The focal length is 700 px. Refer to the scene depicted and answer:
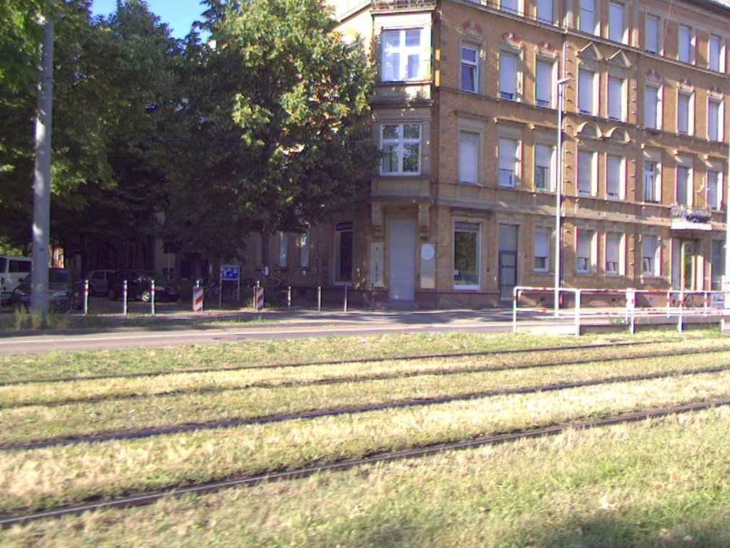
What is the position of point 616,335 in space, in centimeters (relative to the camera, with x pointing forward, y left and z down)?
(1490, -523, 124)

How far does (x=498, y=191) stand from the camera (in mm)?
31232

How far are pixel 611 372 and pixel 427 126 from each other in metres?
21.0

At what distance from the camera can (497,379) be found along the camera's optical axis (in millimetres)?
8632

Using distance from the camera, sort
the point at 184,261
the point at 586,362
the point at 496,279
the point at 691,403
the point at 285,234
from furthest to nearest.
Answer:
the point at 184,261 > the point at 285,234 > the point at 496,279 > the point at 586,362 > the point at 691,403

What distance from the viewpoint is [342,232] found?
37.5 meters

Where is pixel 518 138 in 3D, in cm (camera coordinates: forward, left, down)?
(3186, -691, -588)

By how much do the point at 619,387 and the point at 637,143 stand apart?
31.2m

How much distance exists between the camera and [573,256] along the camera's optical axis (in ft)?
113

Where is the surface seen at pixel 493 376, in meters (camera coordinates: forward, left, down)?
(8.87, -1.59, 1.23)

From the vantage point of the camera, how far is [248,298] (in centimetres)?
2574

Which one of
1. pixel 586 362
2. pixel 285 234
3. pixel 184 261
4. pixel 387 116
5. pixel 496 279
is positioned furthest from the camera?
pixel 184 261

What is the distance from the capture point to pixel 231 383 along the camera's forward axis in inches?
306

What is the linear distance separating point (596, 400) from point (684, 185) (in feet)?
116

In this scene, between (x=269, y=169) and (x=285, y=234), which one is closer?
(x=269, y=169)

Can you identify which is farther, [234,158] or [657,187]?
[657,187]

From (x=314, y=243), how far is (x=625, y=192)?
624 inches

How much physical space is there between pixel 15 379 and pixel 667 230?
36.3 metres

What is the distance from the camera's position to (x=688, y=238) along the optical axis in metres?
39.7

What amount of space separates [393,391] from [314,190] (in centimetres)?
1893

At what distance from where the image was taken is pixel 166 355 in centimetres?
1010

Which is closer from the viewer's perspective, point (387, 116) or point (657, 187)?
point (387, 116)

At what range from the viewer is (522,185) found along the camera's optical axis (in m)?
31.9
